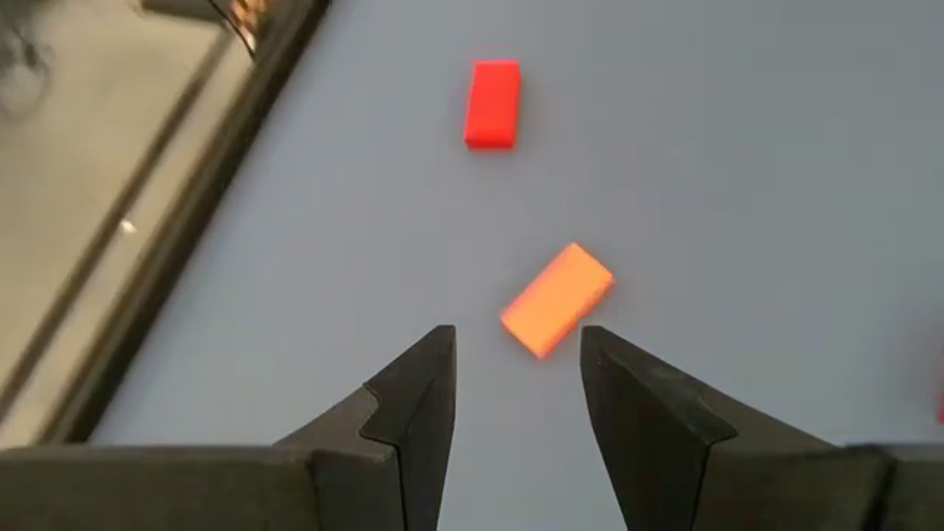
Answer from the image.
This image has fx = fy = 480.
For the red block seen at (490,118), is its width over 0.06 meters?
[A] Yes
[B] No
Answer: [B]
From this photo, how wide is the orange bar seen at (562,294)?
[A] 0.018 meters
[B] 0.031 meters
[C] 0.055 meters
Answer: [B]
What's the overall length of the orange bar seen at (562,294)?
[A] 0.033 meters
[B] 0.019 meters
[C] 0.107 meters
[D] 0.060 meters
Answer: [D]
